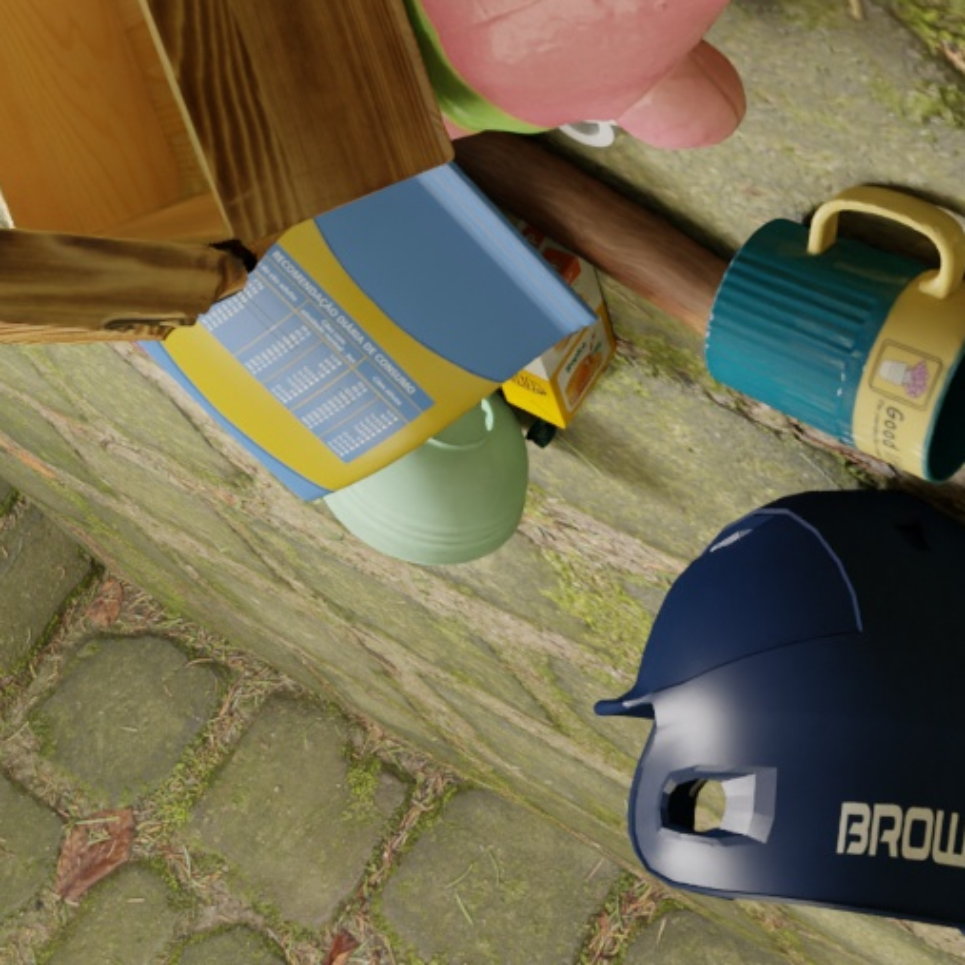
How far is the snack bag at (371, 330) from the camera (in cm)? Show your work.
Endpoints: (228, 432), (519, 228)
Physical size ≈ 18.0 cm
Size in the image = sqrt((519 - 228)^2 + (432 - 228)^2) = 355 px
Focal length ≈ 1750 px
Distance = focal length * physical size / size in the image = 1750 * 18.0 / 355 = 88.7 cm
